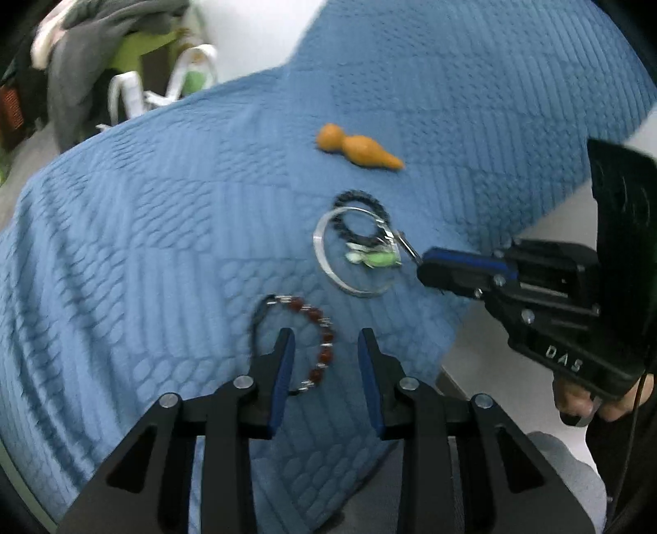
Operator: Find the distance between pixel 199,307 and the camera. Give it in millimetres. Format: JSON
Robot: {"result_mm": 138}
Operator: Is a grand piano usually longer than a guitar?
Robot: Yes, a grand piano is usually longer than a guitar.
Operator: Camera distance of pixel 456,92 (millimetres)? Format: JSON
Robot: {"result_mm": 162}
Operator: I want to know how far the blue quilt at 164,247 is from the camera. Give it in millimetres. Format: JSON
Robot: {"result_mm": 143}
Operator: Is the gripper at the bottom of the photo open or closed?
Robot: The gripper is open, with a gap between its two jaws.
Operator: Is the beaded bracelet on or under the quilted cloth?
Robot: On
Operator: For pixel 297,246 and pixel 173,346, how much farther from the camera is the first (millimetres)? Format: JSON
Robot: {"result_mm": 58}
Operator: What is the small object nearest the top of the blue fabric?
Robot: An orange gourd-shaped object
